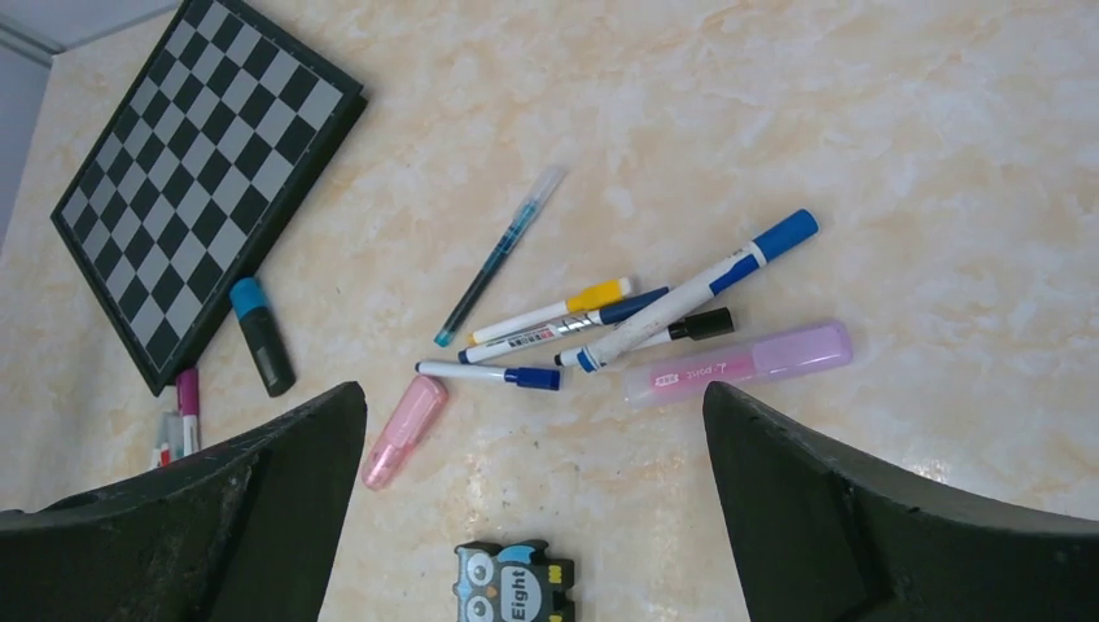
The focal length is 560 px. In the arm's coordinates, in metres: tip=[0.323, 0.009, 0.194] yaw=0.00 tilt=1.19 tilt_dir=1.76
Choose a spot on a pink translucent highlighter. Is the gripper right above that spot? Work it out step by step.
Pink translucent highlighter: pixel (802, 350)
Where the gripper would land: (678, 436)
Error right in the image: about 0.067 m
Error up in the image: about 0.039 m
Image right, in the arm's axes = (cos(yaw), sin(yaw)) = (cos(0.00), sin(0.00)) = (1.000, 0.000)
Image up, in the arm's axes = (-sin(yaw), cos(yaw)) = (0.000, 1.000)
Move = error right * image right + error up * image up = 0.067 * (1.000, 0.000) + 0.039 * (0.000, 1.000) = (0.067, 0.039) m
Goal = tip + move = (0.323, 0.009) + (0.067, 0.039) = (0.390, 0.048) m
Length of the move = sqrt(0.067^2 + 0.039^2) = 0.078 m
Lined up (within 0.02 m)? 0.078 >= 0.02, so no
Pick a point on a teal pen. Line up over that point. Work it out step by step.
Teal pen: pixel (547, 182)
Where the gripper would land: (678, 436)
Error right in the image: about -0.075 m
Error up in the image: about 0.167 m
Image right, in the arm's axes = (cos(yaw), sin(yaw)) = (cos(0.00), sin(0.00)) = (1.000, 0.000)
Image up, in the arm's axes = (-sin(yaw), cos(yaw)) = (0.000, 1.000)
Move = error right * image right + error up * image up = -0.075 * (1.000, 0.000) + 0.167 * (0.000, 1.000) = (-0.075, 0.167) m
Goal = tip + move = (0.323, 0.009) + (-0.075, 0.167) = (0.248, 0.176) m
Length of the move = sqrt((-0.075)^2 + 0.167^2) = 0.183 m
Lined up to begin with (within 0.02 m)? 0.183 >= 0.02, so no
